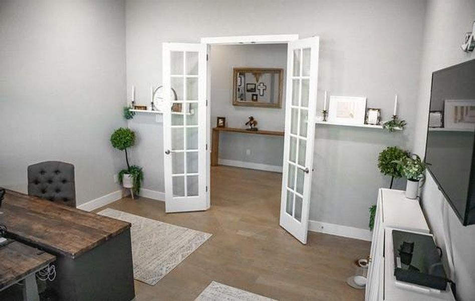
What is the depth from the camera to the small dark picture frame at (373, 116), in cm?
357.4
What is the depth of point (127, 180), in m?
4.887
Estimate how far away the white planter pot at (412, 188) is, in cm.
267.4
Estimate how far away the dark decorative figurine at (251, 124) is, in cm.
695.3
